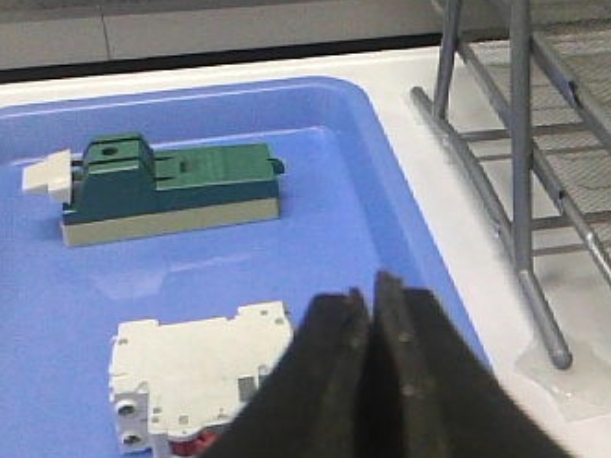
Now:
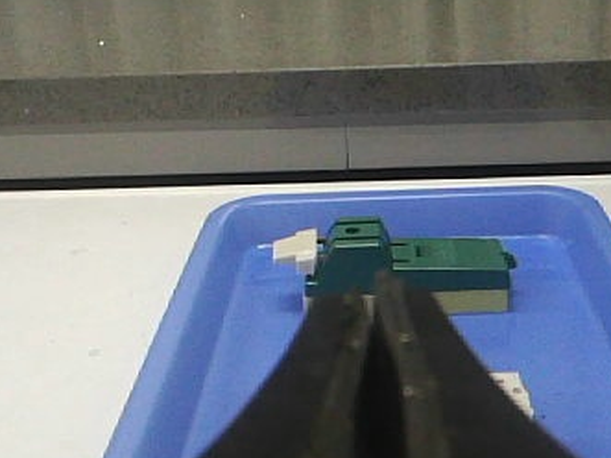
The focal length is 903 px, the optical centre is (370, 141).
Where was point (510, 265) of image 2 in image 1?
[278, 171]
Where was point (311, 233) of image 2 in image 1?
[63, 156]
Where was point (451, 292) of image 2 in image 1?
[220, 206]
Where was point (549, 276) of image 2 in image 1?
[318, 173]
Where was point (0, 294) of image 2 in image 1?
out of view
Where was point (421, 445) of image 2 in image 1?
on the gripper
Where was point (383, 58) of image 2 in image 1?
out of view
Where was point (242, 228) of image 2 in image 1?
out of view
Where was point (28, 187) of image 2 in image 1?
out of view
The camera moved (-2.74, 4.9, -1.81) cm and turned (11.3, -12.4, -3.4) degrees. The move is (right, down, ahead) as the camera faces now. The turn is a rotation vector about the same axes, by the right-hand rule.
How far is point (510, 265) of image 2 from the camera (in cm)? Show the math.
In image 1: (278, 171)
Lens distortion: small
With the camera's turn undone = (278, 171) rotated by (-11.3, 12.4, 3.4) degrees = (468, 354)
Parallax in y = 354 - 265 = 89 px
Pixels from centre = 354 - 141 = 213 px
Depth = (focal length * move down - pixels from centre * move ahead) / parallax = (903 * 4.9 - 213 * (-1.81)) / 89 = (4424.7 - (-385.53)) / 89 = 4810.23 / 89 = 54.0 cm
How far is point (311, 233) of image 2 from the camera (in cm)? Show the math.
In image 1: (63, 156)
Lens distortion: small
With the camera's turn undone = (63, 156) rotated by (-11.3, 12.4, 3.4) degrees = (260, 320)
Parallax in y = 320 - 233 = 87 px
Pixels from centre = 320 - 141 = 179 px
Depth = (focal length * move down - pixels from centre * move ahead) / parallax = (903 * 4.9 - 179 * (-1.81)) / 87 = (4424.7 - (-323.99)) / 87 = 4748.69 / 87 = 54.6 cm
